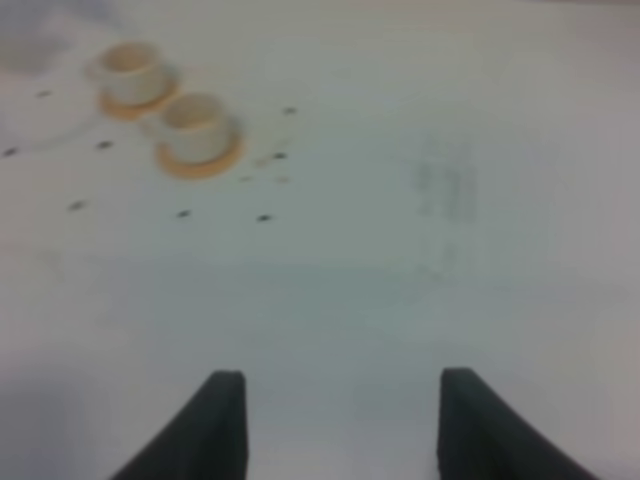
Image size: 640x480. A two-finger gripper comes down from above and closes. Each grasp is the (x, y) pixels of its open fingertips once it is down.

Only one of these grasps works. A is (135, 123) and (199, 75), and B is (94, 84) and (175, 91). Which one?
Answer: B

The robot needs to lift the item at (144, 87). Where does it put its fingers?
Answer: [[92, 94], [180, 73]]

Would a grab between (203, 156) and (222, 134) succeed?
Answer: No

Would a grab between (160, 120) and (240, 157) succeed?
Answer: Yes

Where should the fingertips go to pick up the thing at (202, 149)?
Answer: [[145, 150], [243, 130]]

